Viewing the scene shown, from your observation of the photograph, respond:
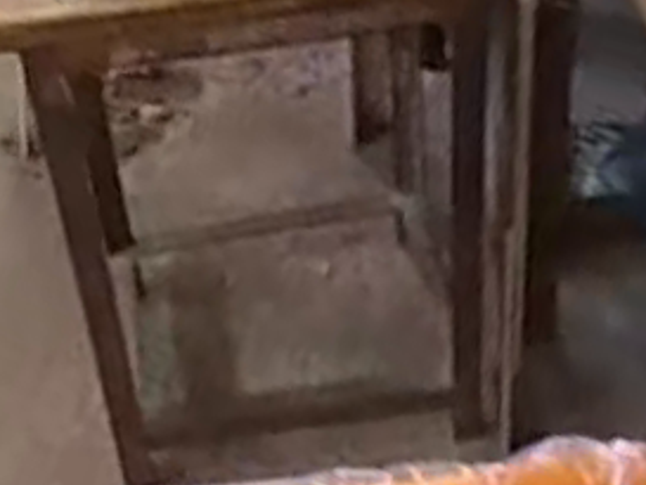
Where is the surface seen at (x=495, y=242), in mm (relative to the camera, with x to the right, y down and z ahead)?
(128, -1, 1023)

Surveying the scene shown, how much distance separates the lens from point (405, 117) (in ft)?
4.105

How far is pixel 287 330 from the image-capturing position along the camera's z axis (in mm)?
1271

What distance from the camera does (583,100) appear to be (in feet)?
3.590

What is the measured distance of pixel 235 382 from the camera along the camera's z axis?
49.45 inches

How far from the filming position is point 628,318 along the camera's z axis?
1.168 metres

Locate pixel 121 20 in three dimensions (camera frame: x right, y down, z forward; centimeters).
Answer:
(-12.5, -13.8, 83.6)

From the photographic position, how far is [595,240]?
1154 millimetres

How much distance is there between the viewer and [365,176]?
4.933 ft

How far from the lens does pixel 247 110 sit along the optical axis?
61.78 inches

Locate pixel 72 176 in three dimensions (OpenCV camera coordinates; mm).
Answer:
(-175, -46, 941)

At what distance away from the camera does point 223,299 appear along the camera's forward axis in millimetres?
1302
